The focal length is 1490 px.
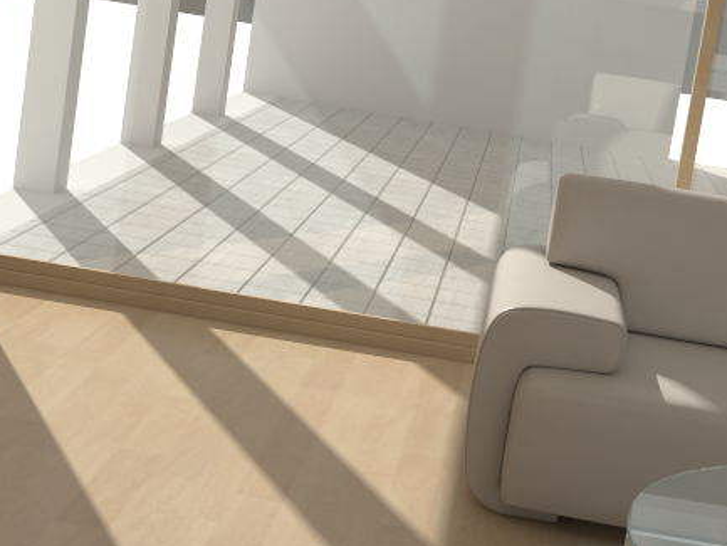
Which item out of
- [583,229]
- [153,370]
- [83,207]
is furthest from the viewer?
[83,207]

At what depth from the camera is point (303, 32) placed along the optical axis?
5.25m

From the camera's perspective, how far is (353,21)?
5222 mm

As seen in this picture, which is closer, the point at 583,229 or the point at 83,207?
the point at 583,229

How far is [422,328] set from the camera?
542 centimetres

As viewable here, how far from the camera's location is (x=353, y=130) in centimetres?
530

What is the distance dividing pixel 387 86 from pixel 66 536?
2274 mm

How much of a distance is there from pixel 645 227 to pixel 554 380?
0.76m

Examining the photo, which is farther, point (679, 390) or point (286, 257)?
point (286, 257)

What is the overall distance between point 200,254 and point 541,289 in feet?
5.79

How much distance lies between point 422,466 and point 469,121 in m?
1.46

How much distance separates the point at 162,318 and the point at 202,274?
0.22 meters

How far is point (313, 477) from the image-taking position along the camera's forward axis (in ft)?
13.4

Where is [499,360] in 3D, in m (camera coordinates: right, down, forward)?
(0.36, 0.23, 3.91)

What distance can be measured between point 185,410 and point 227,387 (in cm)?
29

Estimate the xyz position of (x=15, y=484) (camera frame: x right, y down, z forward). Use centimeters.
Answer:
(-85, 51, 377)

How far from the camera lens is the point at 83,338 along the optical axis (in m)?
5.03

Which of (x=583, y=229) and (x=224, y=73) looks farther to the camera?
(x=224, y=73)

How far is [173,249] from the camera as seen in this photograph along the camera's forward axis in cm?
547

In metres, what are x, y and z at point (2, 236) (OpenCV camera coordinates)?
(-1.31, -0.14, 5.54)

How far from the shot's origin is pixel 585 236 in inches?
172

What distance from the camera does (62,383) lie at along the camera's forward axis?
4554 mm

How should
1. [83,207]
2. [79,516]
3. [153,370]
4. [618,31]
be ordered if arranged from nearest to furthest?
1. [79,516]
2. [153,370]
3. [618,31]
4. [83,207]
